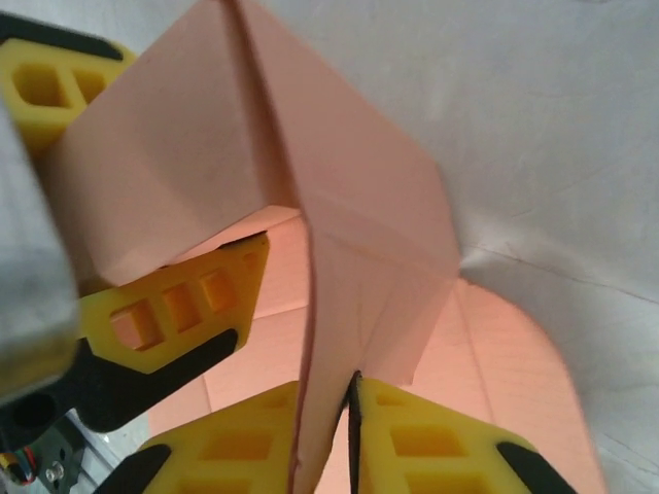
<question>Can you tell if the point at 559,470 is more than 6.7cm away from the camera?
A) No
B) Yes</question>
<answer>B) Yes</answer>
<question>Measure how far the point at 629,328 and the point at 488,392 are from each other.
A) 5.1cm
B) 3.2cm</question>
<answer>A) 5.1cm</answer>
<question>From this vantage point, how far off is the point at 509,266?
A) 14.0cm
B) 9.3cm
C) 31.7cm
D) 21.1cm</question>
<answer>A) 14.0cm</answer>
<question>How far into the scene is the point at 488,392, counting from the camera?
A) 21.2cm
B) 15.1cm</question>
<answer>B) 15.1cm</answer>
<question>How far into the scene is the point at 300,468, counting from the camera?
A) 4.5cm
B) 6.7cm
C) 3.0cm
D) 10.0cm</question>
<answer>B) 6.7cm</answer>
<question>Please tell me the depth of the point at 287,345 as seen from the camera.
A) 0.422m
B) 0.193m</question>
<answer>B) 0.193m</answer>
